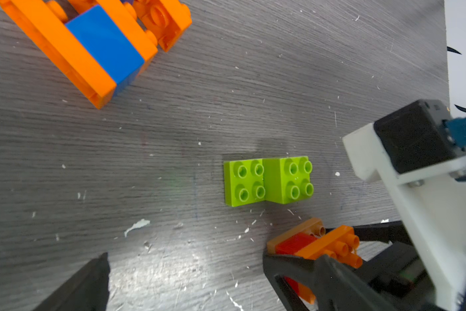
Q1. To center the gripper on the orange-and-blue lego assembly at column 99, row 47, go left or right? Format: JSON
A1. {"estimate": "left"}

Q2. To center the gripper on the blue block at column 93, row 28, go left or right? Format: JSON
A2. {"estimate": "left"}

Q3. What vertical jog, in the tool frame, puts the fingertips in line with the orange-and-blue lego assembly at column 99, row 47 in centimeters? Format: JSON Use signs: + is up.
A3. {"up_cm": 8.0}

